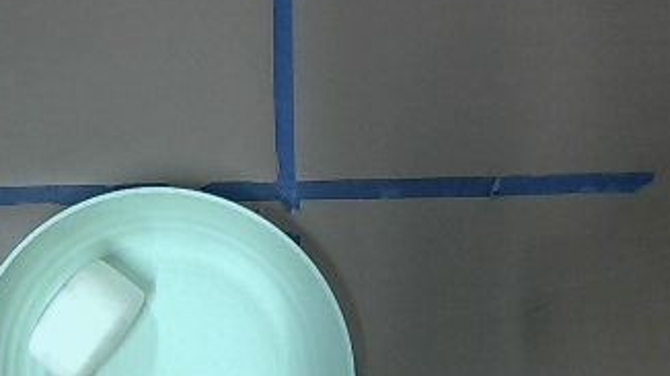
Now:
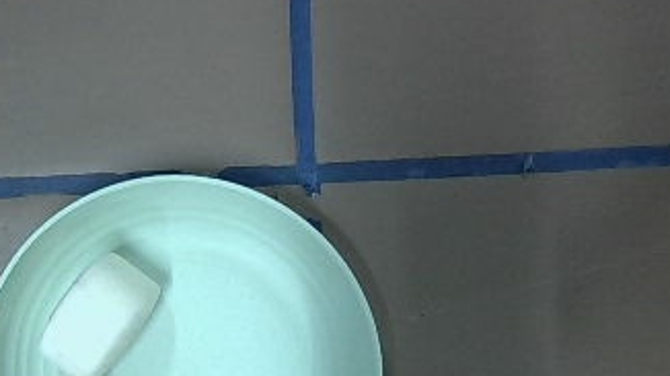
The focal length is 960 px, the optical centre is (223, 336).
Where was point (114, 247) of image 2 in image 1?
[101, 255]
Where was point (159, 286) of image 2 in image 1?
[143, 293]
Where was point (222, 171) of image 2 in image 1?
[207, 185]
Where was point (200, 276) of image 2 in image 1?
[183, 285]
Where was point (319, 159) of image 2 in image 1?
[299, 176]
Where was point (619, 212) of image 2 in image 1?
[581, 235]
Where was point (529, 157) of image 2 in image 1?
[496, 180]
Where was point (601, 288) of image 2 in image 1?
[563, 306]
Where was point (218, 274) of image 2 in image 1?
[201, 283]
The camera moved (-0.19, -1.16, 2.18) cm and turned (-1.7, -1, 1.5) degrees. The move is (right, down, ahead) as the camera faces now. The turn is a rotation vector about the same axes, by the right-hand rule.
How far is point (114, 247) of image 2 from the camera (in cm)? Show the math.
In image 1: (101, 255)
Lens distortion: small
Without the rotation = (101, 255) rotated by (1.7, 1, -1.5) degrees = (115, 229)
Disparity in y = 229 − 247 = -18 px
Pixels from centre = 229 − 336 = -107 px
Depth = (focal length × move down − pixels from centre × move ahead) ÷ disparity = (960 × (-1.16) − (-107) × 2.18) ÷ (-18) = (-1113.6 − (-233.26)) ÷ (-18) = -880.34 ÷ (-18) = 48.9 cm
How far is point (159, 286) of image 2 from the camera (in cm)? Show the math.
In image 1: (143, 293)
Lens distortion: small
Without the rotation = (143, 293) rotated by (1.7, 1, -1.5) degrees = (158, 266)
Disparity in y = 266 − 286 = -20 px
Pixels from centre = 266 − 336 = -70 px
Depth = (focal length × move down − pixels from centre × move ahead) ÷ disparity = (960 × (-1.16) − (-70) × 2.18) ÷ (-20) = (-1113.6 − (-152.6)) ÷ (-20) = -961 ÷ (-20) = 48.0 cm
